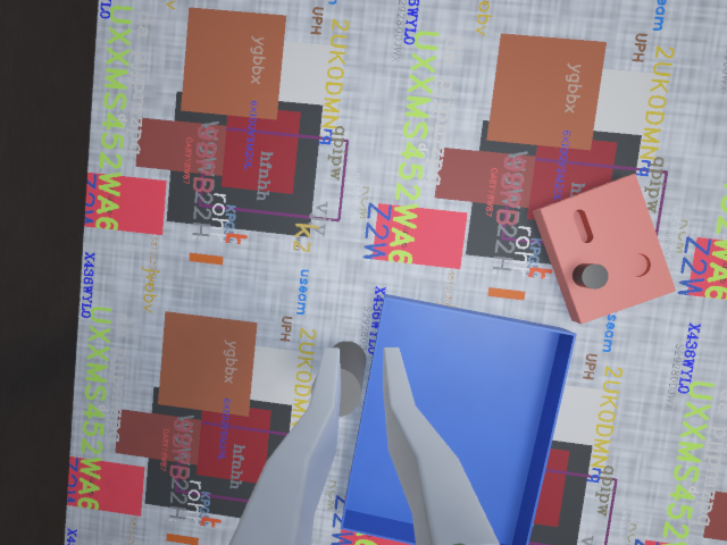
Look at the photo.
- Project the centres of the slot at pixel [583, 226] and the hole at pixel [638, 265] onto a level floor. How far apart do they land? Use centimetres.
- around 5 centimeters
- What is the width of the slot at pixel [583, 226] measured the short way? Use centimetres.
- around 1 centimeter
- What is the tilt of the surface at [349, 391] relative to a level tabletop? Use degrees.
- around 0 deg
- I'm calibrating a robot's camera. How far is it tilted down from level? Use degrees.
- around 85 deg
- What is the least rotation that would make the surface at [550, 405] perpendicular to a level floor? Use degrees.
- around 1 deg
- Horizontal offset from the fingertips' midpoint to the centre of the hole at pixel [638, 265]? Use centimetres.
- around 20 centimeters
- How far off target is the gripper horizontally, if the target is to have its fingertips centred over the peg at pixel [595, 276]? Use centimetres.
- around 16 centimeters
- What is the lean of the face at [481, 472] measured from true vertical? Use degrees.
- around 90 deg
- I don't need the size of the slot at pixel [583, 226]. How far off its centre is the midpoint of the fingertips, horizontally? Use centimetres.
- around 17 centimeters
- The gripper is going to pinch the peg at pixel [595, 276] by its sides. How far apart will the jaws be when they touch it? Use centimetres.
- around 2 centimeters
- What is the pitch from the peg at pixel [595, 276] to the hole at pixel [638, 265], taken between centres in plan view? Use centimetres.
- around 4 centimeters
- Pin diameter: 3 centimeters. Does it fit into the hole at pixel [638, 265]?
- no
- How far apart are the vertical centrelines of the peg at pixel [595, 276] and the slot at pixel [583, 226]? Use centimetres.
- around 4 centimeters
